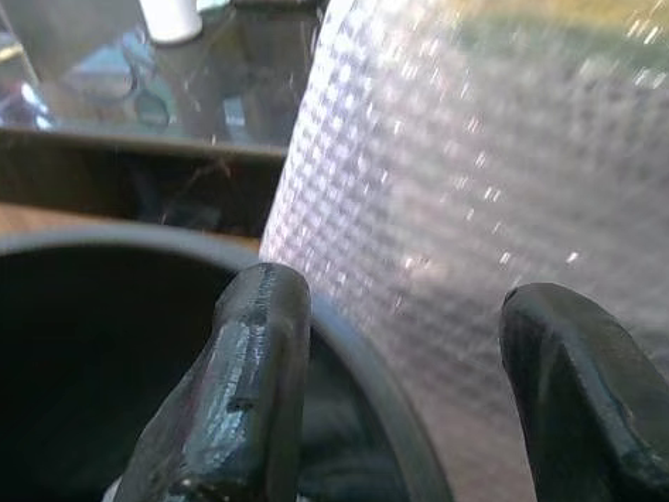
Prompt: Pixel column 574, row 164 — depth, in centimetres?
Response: 14.4 cm

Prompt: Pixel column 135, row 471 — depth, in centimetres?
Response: 6.3 cm

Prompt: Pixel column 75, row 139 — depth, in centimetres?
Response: 53.1 cm

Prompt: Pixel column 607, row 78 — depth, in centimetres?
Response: 13.2 cm

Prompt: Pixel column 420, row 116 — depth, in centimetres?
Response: 16.7 cm

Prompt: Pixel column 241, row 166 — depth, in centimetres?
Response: 46.5 cm

